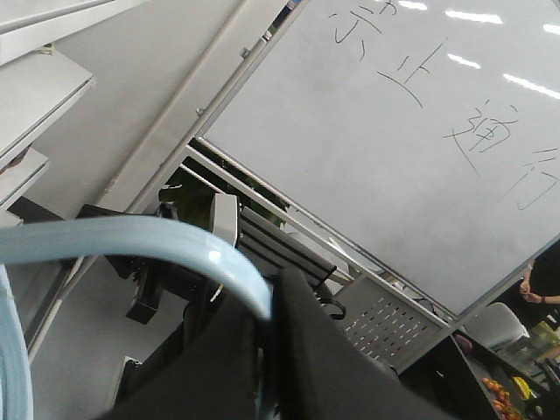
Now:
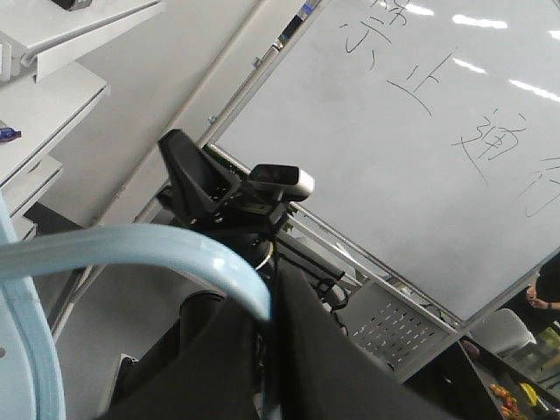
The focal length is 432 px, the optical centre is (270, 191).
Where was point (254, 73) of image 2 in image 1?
[242, 65]
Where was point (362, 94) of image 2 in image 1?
[352, 86]
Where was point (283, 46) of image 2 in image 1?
[271, 37]
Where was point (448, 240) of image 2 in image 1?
[440, 233]
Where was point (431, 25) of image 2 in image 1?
[422, 15]
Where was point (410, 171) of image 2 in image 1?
[402, 164]
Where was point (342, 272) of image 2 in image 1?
[334, 266]
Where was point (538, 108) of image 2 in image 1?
[530, 99]
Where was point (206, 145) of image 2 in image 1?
[195, 138]
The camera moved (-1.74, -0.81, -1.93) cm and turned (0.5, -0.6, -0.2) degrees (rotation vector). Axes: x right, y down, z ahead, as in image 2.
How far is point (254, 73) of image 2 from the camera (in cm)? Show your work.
In image 1: (242, 65)
Lens distortion: small
With the camera's turn undone = (242, 65) rotated by (-0.5, 0.6, 0.2) degrees = (247, 69)
Disparity in x = 247 - 254 = -7 px, too small to triangulate
Depth by eye ≈ 118.7 cm
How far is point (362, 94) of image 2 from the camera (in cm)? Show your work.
In image 1: (352, 86)
Lens distortion: small
With the camera's turn undone = (352, 86) rotated by (-0.5, 0.6, 0.2) degrees = (357, 90)
Disparity in x = 357 - 362 = -5 px, too small to triangulate
Depth by eye ≈ 122.1 cm
